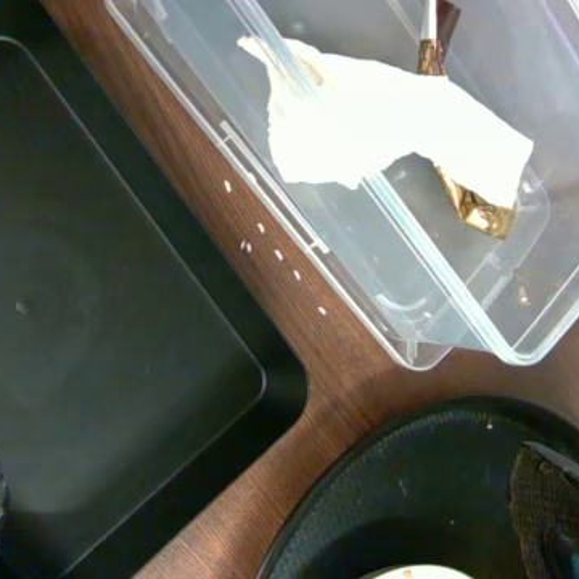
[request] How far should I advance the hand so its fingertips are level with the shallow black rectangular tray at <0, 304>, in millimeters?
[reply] 169 millimeters
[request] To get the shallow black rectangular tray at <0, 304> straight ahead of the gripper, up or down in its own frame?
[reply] Down
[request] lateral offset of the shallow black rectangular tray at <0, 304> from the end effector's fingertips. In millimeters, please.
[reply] Left: 136 millimeters
